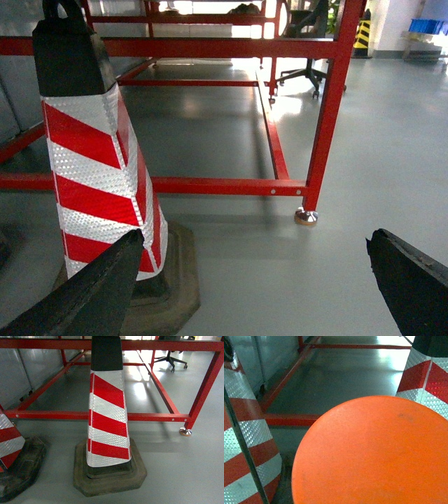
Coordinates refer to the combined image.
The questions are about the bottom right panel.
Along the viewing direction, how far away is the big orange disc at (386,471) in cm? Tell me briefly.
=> About 6.1 centimetres.
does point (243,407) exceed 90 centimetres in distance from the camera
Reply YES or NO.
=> NO
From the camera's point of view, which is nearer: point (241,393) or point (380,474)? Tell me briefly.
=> The nearer one is point (380,474).
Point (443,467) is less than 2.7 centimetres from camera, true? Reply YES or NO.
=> NO
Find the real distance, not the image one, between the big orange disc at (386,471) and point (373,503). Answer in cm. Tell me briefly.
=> About 1.0 centimetres apart.
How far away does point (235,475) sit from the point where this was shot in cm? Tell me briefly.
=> Somewhere near 55.2 centimetres.
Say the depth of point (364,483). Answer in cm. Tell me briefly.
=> Estimated at 6.2 centimetres.
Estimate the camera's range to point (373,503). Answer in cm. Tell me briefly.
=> Maybe 6.1 centimetres.
